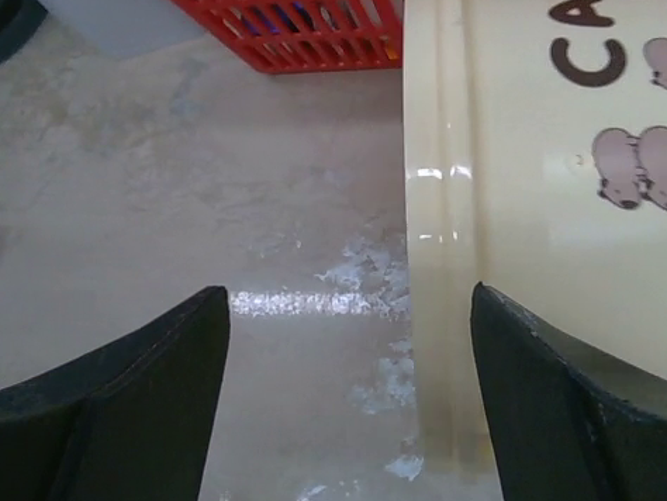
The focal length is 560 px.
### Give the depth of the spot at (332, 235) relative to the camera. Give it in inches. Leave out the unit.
16.4

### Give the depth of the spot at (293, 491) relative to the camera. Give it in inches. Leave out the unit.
15.2

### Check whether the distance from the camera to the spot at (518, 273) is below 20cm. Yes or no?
Yes.

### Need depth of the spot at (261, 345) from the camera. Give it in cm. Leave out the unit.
41.4

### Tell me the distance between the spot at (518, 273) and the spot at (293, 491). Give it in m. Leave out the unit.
0.289

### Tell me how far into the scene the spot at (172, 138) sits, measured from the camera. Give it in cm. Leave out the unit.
47.6

